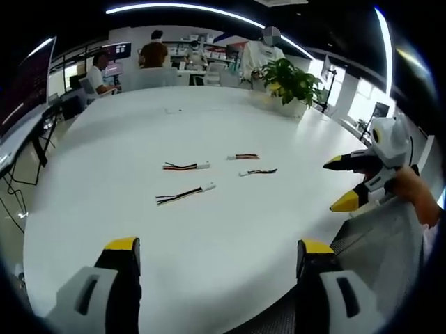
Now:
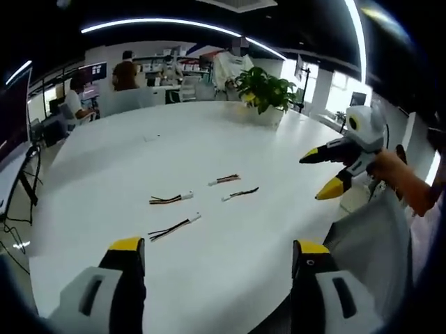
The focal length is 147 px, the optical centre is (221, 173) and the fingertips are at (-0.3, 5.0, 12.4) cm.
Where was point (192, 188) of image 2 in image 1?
[209, 160]
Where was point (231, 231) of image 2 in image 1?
[244, 206]
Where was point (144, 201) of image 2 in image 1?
[157, 166]
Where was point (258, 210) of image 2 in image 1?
[274, 191]
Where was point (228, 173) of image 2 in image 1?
[247, 151]
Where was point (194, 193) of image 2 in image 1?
[210, 164]
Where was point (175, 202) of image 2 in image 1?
[190, 170]
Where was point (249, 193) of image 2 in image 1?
[266, 173]
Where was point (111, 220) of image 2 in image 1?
[119, 182]
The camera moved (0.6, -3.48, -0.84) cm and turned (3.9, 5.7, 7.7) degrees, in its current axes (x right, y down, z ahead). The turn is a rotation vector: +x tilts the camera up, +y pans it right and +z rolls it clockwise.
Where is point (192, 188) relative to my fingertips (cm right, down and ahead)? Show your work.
Match in image 1: (209, 160)
Lens distortion: too large to triangulate
Depth by eye ≈ 31.3 cm
Right of the camera ≈ -6.2 cm
Down from the camera ≈ 3.4 cm
From the fingertips = (right, down, depth) − fingertips = (-6.2, 3.4, 31.3) − (-0.3, 5.0, 12.4) = (-5.9, -1.6, 18.9) cm
Between the fingers? no
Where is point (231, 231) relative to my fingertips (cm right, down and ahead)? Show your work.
Match in image 1: (244, 206)
Lens distortion: too large to triangulate
Depth by eye ≈ 24.0 cm
Right of the camera ≈ 1.7 cm
Down from the camera ≈ 10.1 cm
From the fingertips = (right, down, depth) − fingertips = (1.7, 10.1, 24.0) − (-0.3, 5.0, 12.4) = (2.0, 5.1, 11.6) cm
Between the fingers? no
